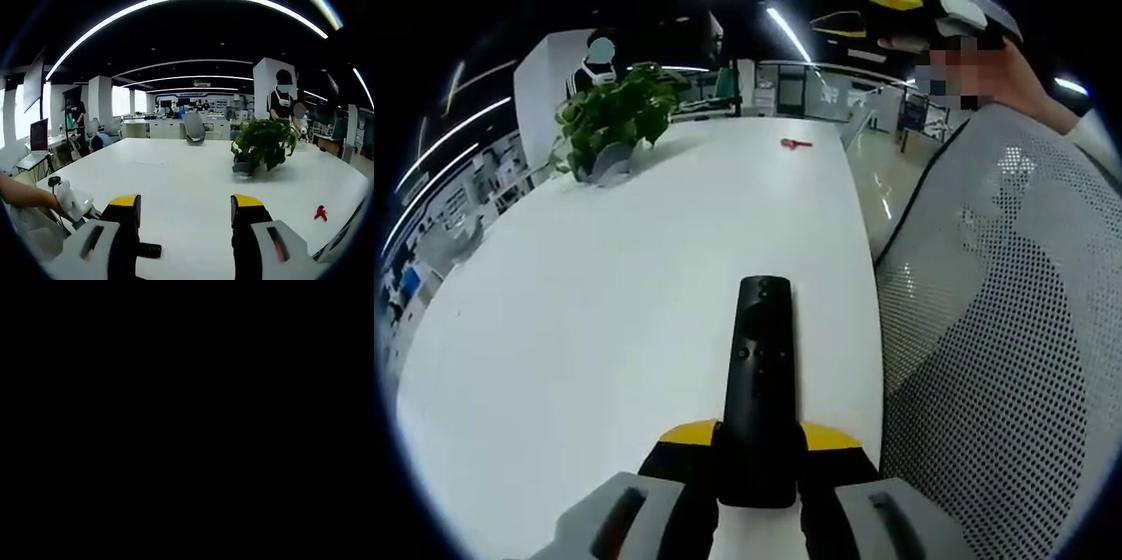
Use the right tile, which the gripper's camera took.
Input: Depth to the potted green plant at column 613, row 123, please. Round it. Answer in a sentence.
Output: In this image, the depth of the potted green plant at column 613, row 123 is roughly 38 cm.
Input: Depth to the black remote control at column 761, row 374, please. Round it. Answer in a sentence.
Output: In this image, the depth of the black remote control at column 761, row 374 is roughly 12 cm.
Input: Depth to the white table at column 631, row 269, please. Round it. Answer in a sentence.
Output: In this image, the depth of the white table at column 631, row 269 is roughly 22 cm.
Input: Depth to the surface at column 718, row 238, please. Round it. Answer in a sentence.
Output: In this image, the depth of the surface at column 718, row 238 is roughly 25 cm.
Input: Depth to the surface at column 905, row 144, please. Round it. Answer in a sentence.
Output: In this image, the depth of the surface at column 905, row 144 is roughly 370 cm.
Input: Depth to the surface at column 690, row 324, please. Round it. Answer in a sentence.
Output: In this image, the depth of the surface at column 690, row 324 is roughly 17 cm.
